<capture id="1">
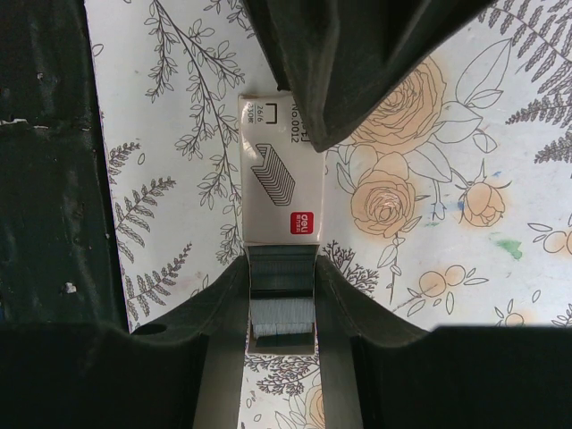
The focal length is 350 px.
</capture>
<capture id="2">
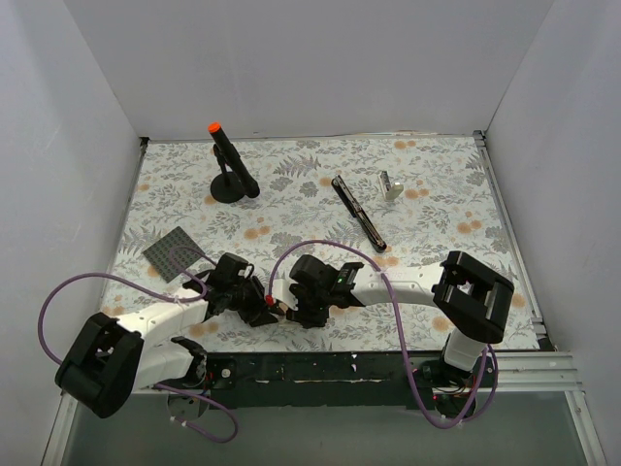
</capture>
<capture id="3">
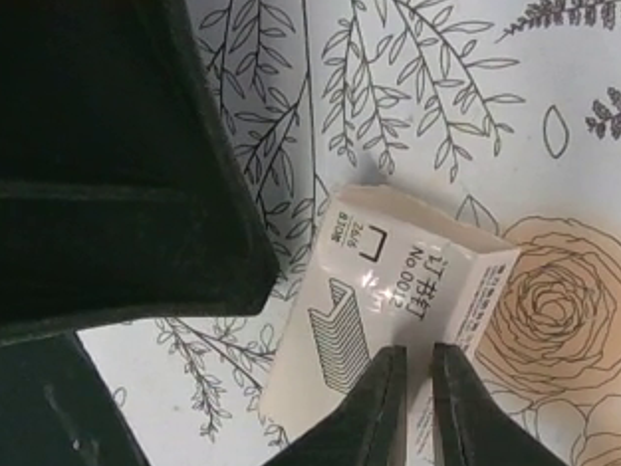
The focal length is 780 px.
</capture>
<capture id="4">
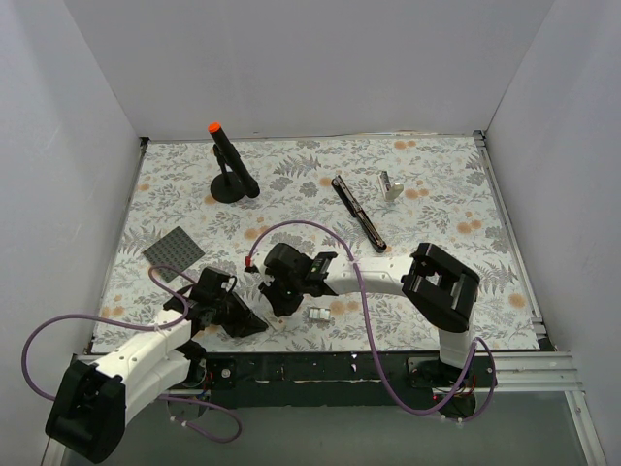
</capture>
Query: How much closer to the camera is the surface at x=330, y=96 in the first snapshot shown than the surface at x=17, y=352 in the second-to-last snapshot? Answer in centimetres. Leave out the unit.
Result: 13.4
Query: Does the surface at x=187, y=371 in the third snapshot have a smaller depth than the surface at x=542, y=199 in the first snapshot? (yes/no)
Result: No.
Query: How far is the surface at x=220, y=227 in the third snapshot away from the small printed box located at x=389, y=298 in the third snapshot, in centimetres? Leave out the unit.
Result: 3.4
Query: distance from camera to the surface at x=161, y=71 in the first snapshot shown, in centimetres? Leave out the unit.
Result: 13.3
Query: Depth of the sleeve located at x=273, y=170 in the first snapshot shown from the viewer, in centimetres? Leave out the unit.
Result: 12.5
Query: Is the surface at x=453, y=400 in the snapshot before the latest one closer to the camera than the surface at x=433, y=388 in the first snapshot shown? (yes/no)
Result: No.
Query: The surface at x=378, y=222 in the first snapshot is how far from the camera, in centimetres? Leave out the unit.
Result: 14.5
